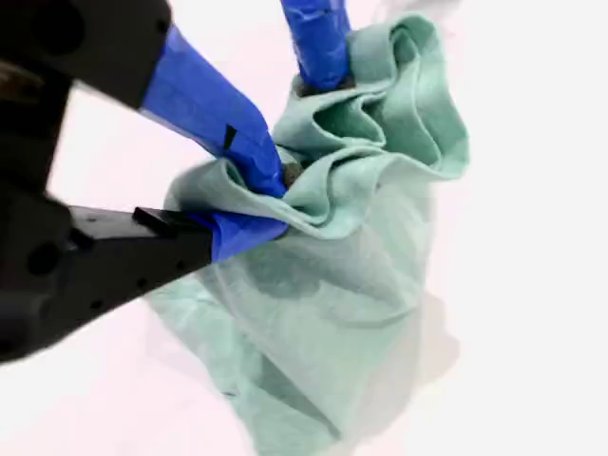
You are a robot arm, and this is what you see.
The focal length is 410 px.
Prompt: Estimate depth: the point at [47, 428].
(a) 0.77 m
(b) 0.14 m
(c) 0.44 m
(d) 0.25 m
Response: d

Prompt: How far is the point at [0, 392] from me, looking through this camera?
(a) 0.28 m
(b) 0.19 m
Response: a

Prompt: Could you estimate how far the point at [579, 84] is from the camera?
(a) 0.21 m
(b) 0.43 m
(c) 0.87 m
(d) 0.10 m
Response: a

